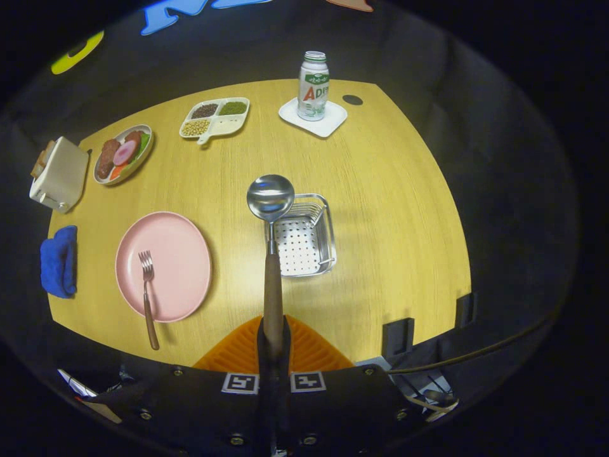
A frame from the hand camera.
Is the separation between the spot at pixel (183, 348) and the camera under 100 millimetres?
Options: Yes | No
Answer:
No
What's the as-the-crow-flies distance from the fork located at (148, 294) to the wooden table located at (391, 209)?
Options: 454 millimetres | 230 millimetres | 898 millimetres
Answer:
454 millimetres
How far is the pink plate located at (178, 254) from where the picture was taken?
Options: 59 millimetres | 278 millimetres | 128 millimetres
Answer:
278 millimetres
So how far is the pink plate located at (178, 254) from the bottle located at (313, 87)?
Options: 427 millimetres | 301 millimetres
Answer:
427 millimetres
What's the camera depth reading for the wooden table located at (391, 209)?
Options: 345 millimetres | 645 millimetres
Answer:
345 millimetres
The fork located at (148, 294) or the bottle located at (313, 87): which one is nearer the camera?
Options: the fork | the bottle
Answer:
the fork
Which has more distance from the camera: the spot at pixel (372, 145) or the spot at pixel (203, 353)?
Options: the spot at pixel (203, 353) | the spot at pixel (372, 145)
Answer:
the spot at pixel (372, 145)
